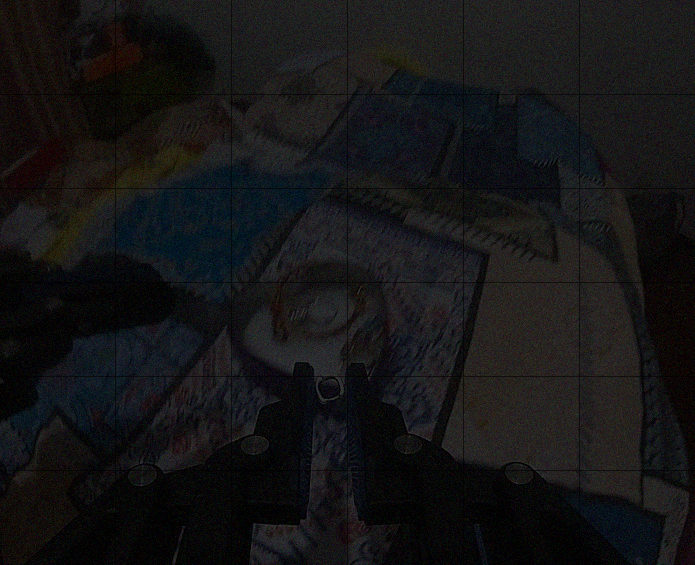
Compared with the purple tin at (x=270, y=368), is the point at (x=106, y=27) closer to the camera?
no

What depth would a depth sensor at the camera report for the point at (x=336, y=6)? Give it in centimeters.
Estimated at 115.8 cm.

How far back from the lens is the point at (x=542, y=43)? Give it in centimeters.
It's roughly 99.7 cm from the lens.

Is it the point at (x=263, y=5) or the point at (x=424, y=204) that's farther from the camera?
The point at (x=263, y=5), by depth.

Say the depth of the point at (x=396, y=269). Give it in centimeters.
That's 29.1 cm.

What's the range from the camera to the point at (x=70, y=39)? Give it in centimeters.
That's 114.0 cm.

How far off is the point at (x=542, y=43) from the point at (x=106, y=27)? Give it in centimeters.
It's about 176.8 cm.

